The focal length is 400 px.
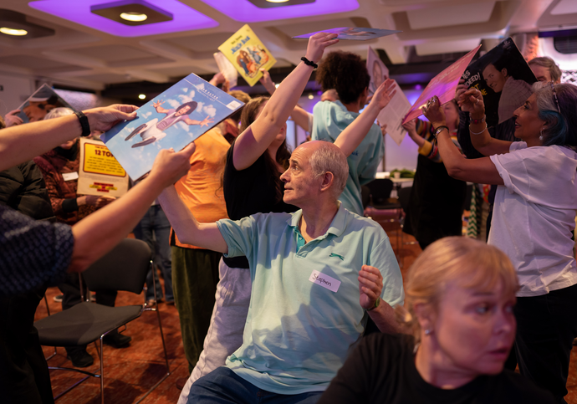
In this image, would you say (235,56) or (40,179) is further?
(235,56)

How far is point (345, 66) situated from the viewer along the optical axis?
2301 millimetres

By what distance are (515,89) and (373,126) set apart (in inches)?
29.4

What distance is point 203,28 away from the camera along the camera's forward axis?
606 centimetres

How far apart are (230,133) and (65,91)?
34.7 ft

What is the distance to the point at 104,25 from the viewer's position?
6.15m

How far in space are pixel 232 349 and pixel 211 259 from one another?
2.46 feet

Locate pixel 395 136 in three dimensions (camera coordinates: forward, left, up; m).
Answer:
(2.56, -0.70, 0.42)

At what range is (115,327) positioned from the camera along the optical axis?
2.35 meters

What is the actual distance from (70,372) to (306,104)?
10475 millimetres

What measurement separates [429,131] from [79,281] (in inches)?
112

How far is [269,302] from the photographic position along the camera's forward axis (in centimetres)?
149

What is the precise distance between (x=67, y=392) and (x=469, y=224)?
3364 millimetres

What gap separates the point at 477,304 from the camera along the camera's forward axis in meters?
0.84

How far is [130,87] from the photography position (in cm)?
1134

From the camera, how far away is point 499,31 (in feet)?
20.5

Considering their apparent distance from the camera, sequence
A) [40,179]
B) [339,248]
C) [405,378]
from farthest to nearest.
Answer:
1. [40,179]
2. [339,248]
3. [405,378]

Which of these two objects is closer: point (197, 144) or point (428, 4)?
point (197, 144)

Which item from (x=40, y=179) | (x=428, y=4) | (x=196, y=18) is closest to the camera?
(x=40, y=179)

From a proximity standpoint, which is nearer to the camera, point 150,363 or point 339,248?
point 339,248

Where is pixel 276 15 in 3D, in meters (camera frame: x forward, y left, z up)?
(5.74, 0.18, 2.71)

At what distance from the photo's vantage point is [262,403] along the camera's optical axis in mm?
1349

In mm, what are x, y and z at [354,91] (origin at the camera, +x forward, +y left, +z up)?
(2330, -387, 651)
